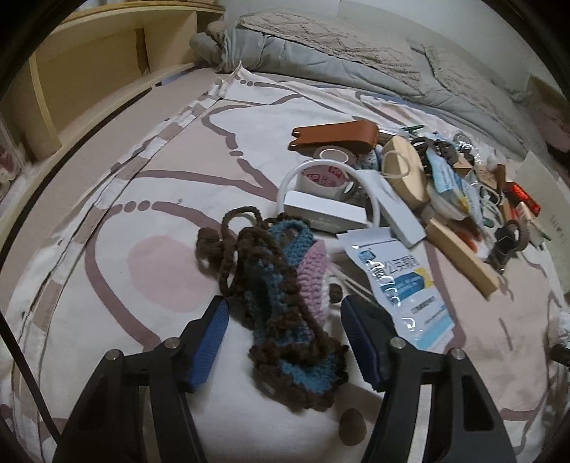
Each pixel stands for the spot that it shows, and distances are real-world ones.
Question: How far is the point at 378,333 located from the point at 430,321?
Answer: About 2.5 inches apart.

Question: Which is nearer to us in this shot, the point at 228,189 or the point at 430,321?
Answer: Should be the point at 430,321.

Question: What is the depth value of the point at 396,365?
Answer: About 2.4 inches.

Question: Which is the closer of the two, the point at 378,333 or the point at 403,205?
Answer: The point at 378,333 is nearer.

Question: Please compute the straight-line distance between the point at 396,365 and the point at 228,189.
Answer: About 6.6 inches.

Question: What is the distance between the point at 403,205 and the point at 186,157, measured point to point?
Answer: Estimated: 8.4 inches.

